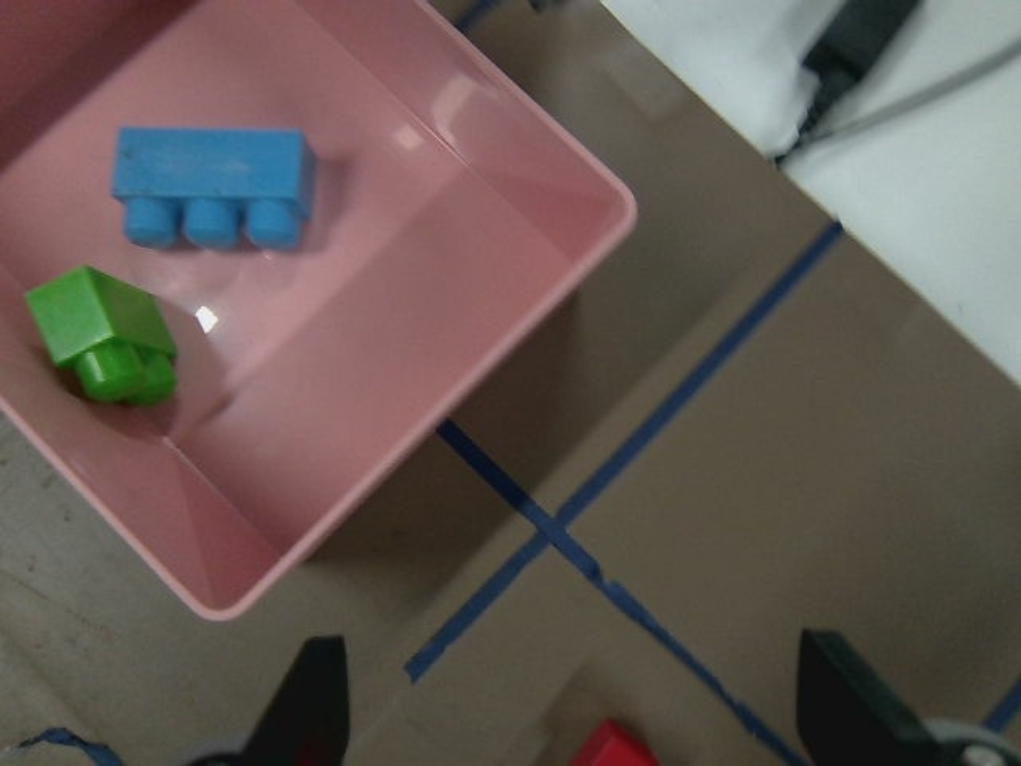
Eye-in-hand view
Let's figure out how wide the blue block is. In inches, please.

2.3 inches

